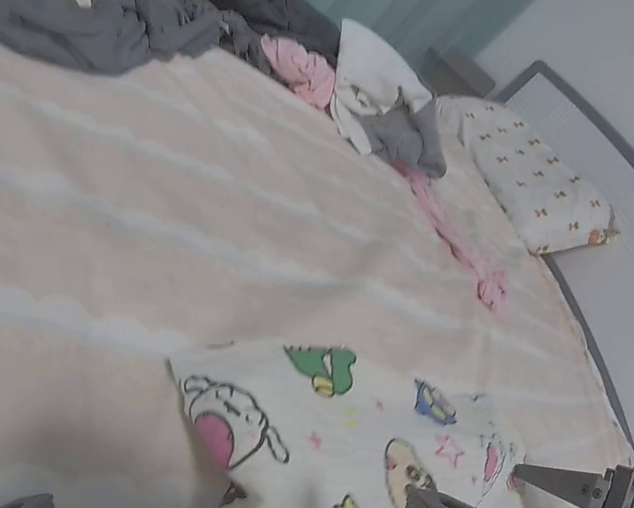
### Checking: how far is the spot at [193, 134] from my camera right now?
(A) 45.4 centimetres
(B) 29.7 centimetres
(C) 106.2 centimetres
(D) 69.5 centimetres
B

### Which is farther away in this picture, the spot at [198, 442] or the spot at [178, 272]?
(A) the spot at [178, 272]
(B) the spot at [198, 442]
A

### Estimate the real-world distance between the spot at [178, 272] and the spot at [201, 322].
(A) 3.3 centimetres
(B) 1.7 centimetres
A

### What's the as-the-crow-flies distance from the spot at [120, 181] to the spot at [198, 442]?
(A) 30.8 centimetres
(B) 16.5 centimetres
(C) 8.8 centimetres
B

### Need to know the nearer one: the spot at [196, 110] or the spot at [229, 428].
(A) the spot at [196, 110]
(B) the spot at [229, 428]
B

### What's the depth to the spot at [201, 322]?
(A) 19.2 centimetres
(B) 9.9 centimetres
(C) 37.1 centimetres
A

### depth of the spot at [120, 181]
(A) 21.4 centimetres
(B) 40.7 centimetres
A

